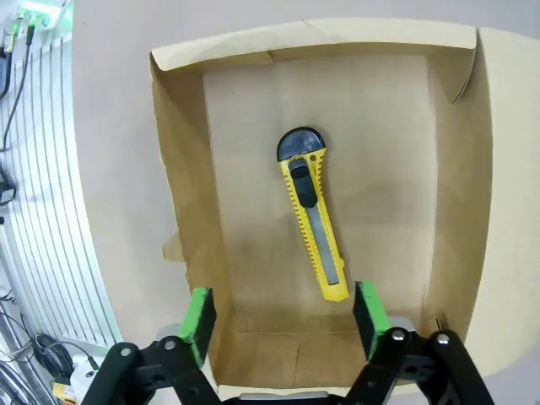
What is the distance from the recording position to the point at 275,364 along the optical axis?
9.01 inches

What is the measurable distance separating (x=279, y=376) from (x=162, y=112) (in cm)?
20.6

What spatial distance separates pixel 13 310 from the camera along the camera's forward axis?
550 millimetres

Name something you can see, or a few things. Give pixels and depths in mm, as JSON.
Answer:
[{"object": "box", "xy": [189, 219], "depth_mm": 193}, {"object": "knife", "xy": [310, 212], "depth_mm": 232}]

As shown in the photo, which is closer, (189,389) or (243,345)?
(189,389)

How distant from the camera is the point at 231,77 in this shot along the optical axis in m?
0.224

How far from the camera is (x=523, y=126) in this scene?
0.405 feet

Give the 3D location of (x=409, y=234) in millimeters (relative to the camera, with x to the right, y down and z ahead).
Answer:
(116, 21, 234)

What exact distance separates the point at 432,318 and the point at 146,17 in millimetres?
371

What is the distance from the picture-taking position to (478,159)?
147 mm

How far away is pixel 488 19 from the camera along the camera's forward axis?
0.572 ft

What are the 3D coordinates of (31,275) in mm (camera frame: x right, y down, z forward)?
(-527, 146, 518)

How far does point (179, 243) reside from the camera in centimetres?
17.9

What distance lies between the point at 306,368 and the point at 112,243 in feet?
0.728

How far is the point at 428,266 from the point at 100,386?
0.251 metres

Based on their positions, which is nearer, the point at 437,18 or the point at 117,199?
the point at 437,18

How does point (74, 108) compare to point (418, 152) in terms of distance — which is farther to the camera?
point (74, 108)

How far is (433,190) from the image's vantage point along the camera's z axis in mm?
221
